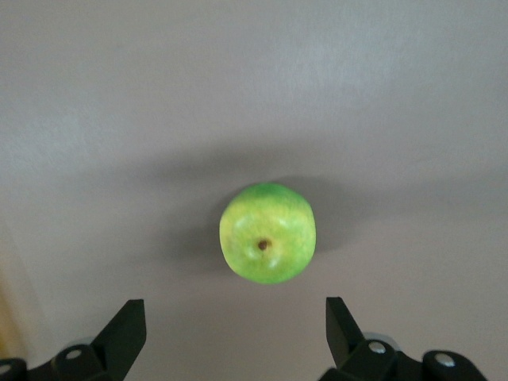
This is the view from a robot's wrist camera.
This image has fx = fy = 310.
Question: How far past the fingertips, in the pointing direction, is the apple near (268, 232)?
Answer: 6.6 centimeters

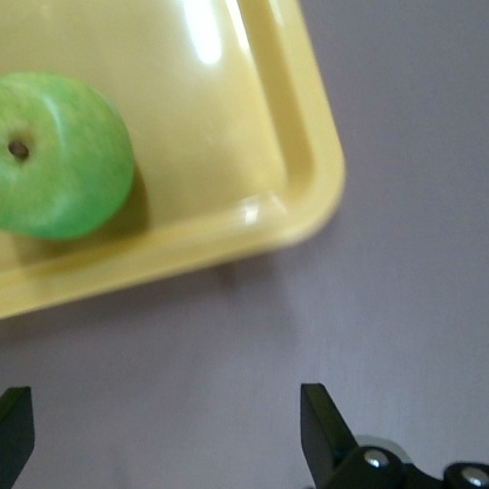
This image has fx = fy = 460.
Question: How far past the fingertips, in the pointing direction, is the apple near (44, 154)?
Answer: 3.2 centimeters

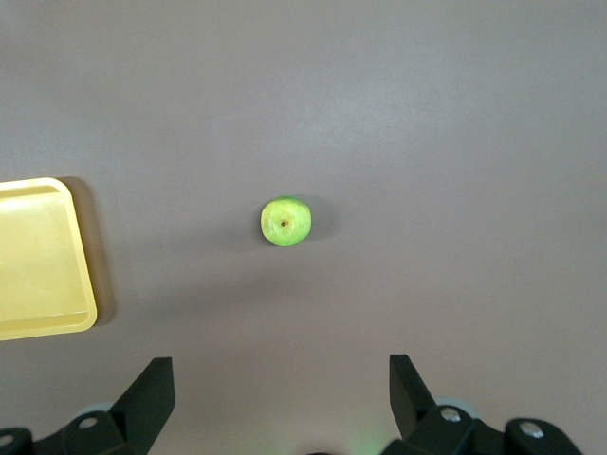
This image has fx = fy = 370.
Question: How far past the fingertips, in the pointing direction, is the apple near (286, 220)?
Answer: 39.3 centimeters

